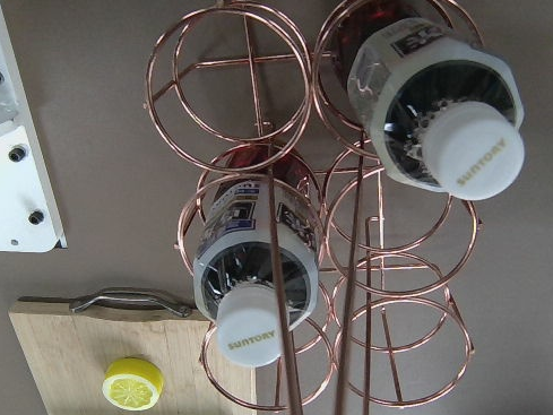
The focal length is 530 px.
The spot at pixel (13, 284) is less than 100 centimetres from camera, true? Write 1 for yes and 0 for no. 1
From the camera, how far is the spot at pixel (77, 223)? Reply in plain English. The camera sees the spot at pixel (77, 223) at a depth of 47.9 centimetres.
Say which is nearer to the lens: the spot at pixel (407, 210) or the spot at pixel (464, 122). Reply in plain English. Looking at the spot at pixel (407, 210) and the spot at pixel (464, 122), the camera sits closer to the spot at pixel (464, 122).
